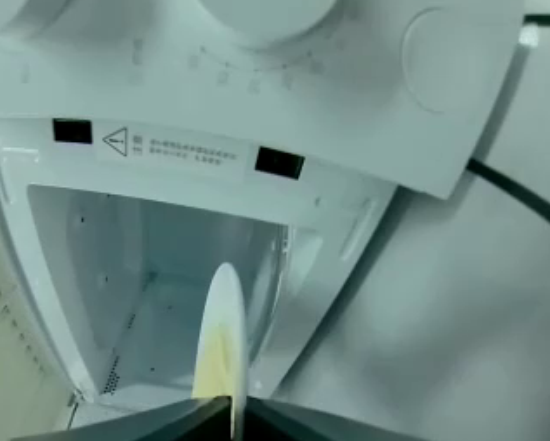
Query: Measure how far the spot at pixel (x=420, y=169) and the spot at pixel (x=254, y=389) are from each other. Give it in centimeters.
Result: 24.8 cm
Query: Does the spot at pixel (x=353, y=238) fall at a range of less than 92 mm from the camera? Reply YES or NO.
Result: NO
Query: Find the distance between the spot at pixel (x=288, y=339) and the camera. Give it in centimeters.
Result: 19.5 cm
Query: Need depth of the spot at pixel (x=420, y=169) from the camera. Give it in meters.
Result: 0.105 m
